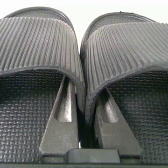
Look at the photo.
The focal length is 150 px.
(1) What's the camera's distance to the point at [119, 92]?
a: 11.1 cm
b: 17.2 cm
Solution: a
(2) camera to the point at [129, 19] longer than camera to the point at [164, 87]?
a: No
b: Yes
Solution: b
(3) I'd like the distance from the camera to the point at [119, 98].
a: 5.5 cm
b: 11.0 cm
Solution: b
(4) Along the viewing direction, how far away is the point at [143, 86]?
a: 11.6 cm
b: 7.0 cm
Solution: a
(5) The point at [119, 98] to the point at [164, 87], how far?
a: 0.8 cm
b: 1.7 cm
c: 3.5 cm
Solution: c
